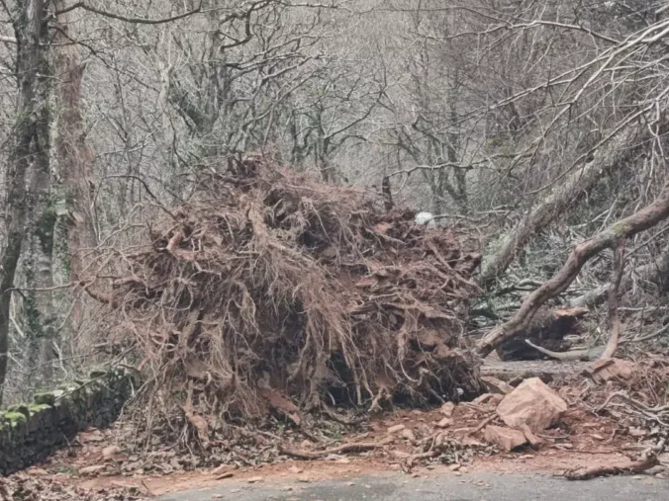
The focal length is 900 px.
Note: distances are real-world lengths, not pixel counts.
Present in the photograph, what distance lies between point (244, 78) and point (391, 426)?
13.8 metres

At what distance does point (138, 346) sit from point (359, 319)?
2.54 meters

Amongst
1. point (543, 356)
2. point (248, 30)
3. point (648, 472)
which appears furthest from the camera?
point (248, 30)

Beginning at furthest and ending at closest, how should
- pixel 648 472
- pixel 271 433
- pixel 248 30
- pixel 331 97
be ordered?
pixel 331 97, pixel 248 30, pixel 271 433, pixel 648 472

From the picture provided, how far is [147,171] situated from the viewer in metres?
23.3

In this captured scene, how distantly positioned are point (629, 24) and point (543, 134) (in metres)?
7.18

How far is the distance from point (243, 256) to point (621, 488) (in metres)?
4.75

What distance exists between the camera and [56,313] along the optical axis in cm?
1512

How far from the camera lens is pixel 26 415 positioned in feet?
31.0

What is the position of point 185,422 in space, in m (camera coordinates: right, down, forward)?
(-1.59, 1.85, 9.70)

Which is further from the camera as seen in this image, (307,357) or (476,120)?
(476,120)

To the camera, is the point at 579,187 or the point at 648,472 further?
the point at 579,187

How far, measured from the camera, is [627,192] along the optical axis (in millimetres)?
14922

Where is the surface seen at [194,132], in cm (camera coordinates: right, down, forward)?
(-293, -247, 1924)

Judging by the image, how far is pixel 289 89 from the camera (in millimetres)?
20328

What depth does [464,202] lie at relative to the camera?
88.1ft

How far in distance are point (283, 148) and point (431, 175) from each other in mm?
6812

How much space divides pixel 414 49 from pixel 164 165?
33.4 feet

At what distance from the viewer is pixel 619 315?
517 inches

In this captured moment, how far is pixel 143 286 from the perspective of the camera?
417 inches

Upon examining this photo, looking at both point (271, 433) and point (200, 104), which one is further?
point (200, 104)

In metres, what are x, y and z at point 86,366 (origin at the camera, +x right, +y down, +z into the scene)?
(-3.34, 1.57, 12.32)

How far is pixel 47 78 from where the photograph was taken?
13146 mm
